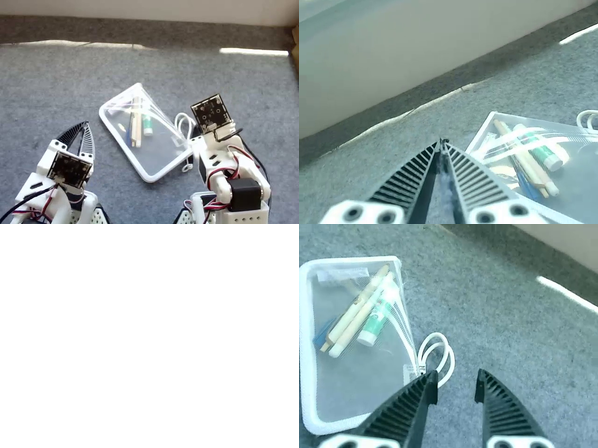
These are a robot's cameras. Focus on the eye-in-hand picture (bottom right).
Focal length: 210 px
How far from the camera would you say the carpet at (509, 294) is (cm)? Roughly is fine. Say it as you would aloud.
thirty-six centimetres
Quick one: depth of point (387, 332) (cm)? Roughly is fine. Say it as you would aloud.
twenty-seven centimetres
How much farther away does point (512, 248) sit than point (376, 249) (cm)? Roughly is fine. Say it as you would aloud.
nine centimetres
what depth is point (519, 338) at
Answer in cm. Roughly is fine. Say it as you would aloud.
thirty-three centimetres
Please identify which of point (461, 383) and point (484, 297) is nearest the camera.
point (461, 383)
